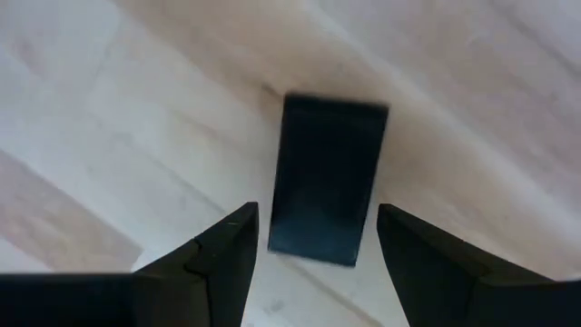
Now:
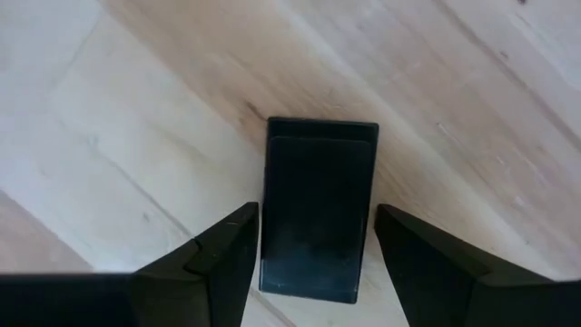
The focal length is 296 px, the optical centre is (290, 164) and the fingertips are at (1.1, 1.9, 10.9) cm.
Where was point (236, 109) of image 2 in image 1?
[253, 92]
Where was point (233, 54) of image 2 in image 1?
[246, 41]
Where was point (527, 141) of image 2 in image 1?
[539, 90]
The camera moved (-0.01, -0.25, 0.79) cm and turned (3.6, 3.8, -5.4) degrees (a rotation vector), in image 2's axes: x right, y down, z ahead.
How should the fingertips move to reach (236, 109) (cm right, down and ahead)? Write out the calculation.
Same point in image 1: (253, 92)
Lens distortion: small
Without the rotation = (253, 92) rotated by (-3.6, -3.8, 5.4) degrees = (240, 107)
Disparity in x = 240 - 236 = 4 px, too small to triangulate
Depth by eye ≈ 10.7 cm
Right of the camera = (x - centre x) * depth / focal length = (236 - 290) * 10.7 / 296 = -2.0 cm
Down from the camera = (y - centre y) * depth / focal length = (109 - 164) * 10.7 / 296 = -2.0 cm
From the fingertips = (right, down, depth) - fingertips = (-2.0, -2.0, 10.7) - (1.1, 1.9, 10.9) = (-3.1, -3.9, -0.2) cm
Between the fingers? no
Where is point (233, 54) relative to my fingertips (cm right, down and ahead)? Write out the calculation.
Same point in image 1: (246, 41)
Lens distortion: small
Without the rotation = (246, 41) rotated by (-3.6, -3.8, 5.4) degrees = (238, 57)
Disparity in x = 238 - 233 = 5 px, too small to triangulate
Depth by eye ≈ 10.3 cm
Right of the camera = (x - centre x) * depth / focal length = (233 - 290) * 10.3 / 296 = -2.0 cm
Down from the camera = (y - centre y) * depth / focal length = (54 - 164) * 10.3 / 296 = -3.8 cm
From the fingertips = (right, down, depth) - fingertips = (-2.0, -3.8, 10.3) - (1.1, 1.9, 10.9) = (-3.1, -5.7, -0.6) cm
Between the fingers? no
